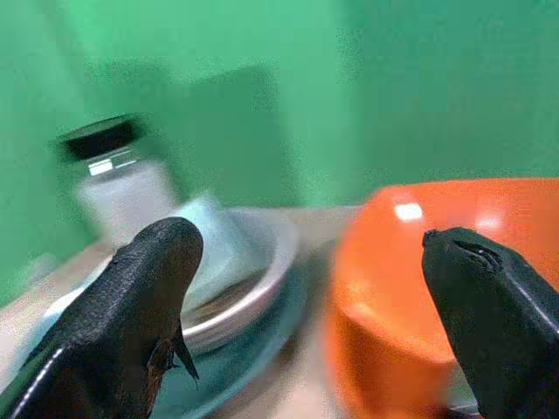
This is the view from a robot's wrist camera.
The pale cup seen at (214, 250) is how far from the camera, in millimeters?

238

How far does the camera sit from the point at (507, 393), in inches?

2.5

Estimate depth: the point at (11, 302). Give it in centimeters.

39.0

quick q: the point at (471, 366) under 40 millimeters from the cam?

no

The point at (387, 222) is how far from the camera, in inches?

10.8

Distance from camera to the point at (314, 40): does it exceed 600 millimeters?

no

